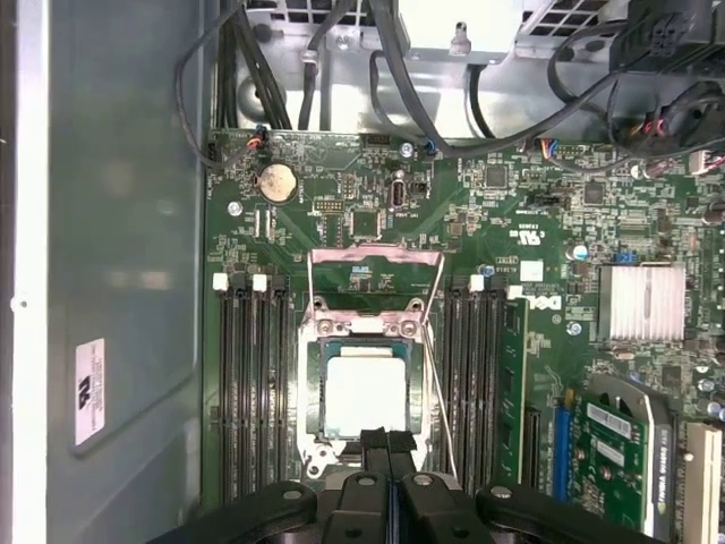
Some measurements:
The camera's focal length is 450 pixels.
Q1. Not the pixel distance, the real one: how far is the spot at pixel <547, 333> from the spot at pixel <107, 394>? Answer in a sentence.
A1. The distance separating the spot at pixel <547, 333> and the spot at pixel <107, 394> is roughly 22.6 cm.

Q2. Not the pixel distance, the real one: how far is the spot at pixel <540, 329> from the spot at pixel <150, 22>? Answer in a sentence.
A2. The distance separating the spot at pixel <540, 329> and the spot at pixel <150, 22> is roughly 24.7 cm.

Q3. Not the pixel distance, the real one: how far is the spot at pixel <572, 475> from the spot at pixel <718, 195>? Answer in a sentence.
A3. The distance separating the spot at pixel <572, 475> and the spot at pixel <718, 195> is roughly 18.7 cm.

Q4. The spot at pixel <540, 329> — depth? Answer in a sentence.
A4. The camera is separated from the spot at pixel <540, 329> by 26.3 cm.

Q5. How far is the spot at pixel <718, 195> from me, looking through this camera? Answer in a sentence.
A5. The estimated depth of the spot at pixel <718, 195> from the camera is 26.6 cm.

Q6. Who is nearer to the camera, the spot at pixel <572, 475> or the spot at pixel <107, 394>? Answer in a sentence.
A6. Out of the spot at pixel <572, 475> and the spot at pixel <107, 394>, closest to the camera is the spot at pixel <107, 394>.

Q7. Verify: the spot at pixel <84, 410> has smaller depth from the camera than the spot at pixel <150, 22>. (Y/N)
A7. Y

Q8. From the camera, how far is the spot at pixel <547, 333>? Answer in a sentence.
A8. The camera sees the spot at pixel <547, 333> at a depth of 26.3 cm.

